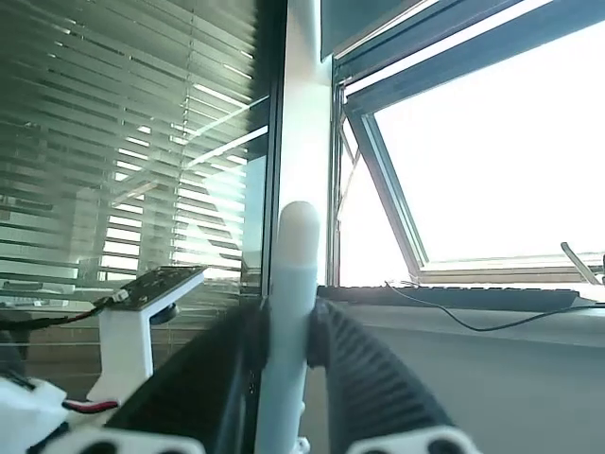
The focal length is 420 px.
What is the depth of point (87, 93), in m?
0.732
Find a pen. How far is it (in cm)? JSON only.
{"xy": [288, 285], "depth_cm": 11.9}
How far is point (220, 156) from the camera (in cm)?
87.7
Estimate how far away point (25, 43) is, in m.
0.662
